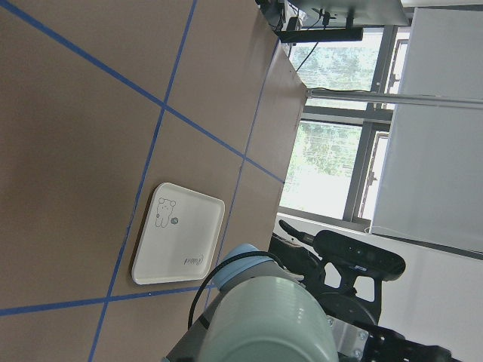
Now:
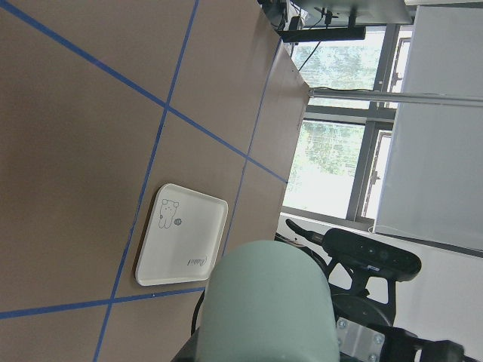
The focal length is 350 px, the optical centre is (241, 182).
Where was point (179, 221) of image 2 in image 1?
[176, 220]
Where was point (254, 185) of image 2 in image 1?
[251, 185]
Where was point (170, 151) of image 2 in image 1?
[168, 150]
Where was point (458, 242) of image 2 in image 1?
[453, 243]
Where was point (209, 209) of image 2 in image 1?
[206, 208]
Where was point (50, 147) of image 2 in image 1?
[47, 145]
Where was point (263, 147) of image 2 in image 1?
[260, 147]
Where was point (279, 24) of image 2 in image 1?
[277, 24]
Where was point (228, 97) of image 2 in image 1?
[225, 97]
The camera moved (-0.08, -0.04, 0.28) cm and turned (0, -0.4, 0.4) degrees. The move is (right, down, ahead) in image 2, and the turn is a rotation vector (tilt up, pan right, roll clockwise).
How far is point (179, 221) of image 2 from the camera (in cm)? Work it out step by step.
Match in image 1: (176, 220)
Lens distortion: small
Without the rotation = (176, 220) rotated by (0, 0.4, -0.4) degrees = (179, 220)
Disparity in y = 220 - 221 = -1 px, too small to triangulate
Estimated depth ≈ 82.0 cm
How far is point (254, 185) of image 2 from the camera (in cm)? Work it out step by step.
Match in image 1: (251, 185)
Lens distortion: small
Without the rotation = (251, 185) rotated by (0, 0.4, -0.4) degrees = (253, 185)
Disparity in x = 253 - 254 = -1 px, too small to triangulate
Estimated depth ≈ 115.7 cm
